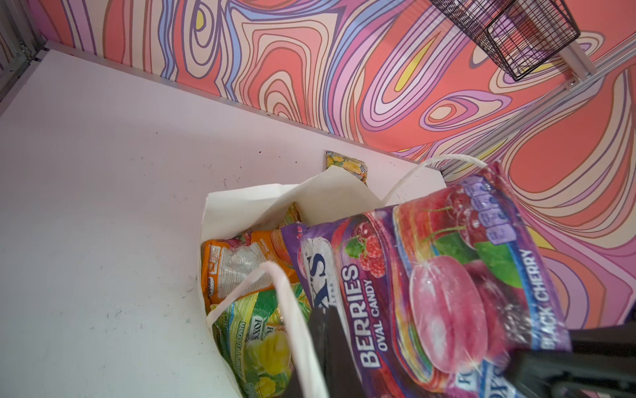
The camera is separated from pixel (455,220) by 5.1 inches.
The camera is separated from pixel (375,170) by 27.5 inches.
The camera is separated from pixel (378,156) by 29.1 inches.
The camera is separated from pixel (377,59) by 21.2 inches.
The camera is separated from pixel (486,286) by 4.4 inches.
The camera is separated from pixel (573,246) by 23.7 inches.
